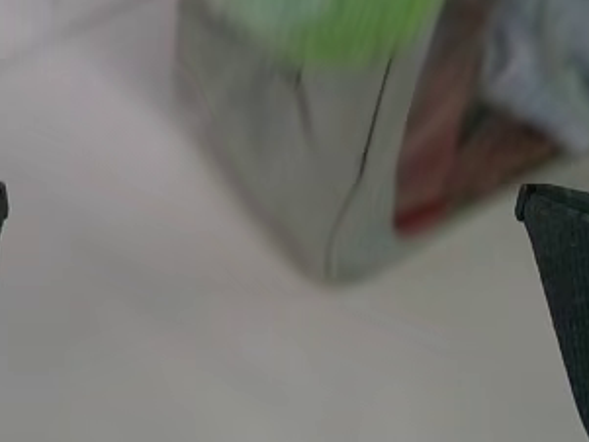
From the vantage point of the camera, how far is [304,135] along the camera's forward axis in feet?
0.797

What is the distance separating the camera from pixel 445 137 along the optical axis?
0.246m

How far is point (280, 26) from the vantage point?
0.184 meters

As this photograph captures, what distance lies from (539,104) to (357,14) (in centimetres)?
8.8

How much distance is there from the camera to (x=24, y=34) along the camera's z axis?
0.318 metres

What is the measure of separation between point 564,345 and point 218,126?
19.6 centimetres

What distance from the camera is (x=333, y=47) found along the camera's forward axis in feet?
0.611

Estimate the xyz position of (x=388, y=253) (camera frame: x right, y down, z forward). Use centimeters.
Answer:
(3.2, 1.1, 27.7)

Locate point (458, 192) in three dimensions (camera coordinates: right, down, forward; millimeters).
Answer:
(54, -10, 269)

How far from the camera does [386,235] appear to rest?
0.879ft

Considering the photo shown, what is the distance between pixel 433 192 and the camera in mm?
263

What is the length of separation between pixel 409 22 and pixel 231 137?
0.343 ft

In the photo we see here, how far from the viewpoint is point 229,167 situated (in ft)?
1.014

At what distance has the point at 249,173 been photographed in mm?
278

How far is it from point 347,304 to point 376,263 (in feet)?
0.060

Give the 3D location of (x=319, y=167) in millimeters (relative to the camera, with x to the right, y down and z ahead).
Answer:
(8, -17, 244)
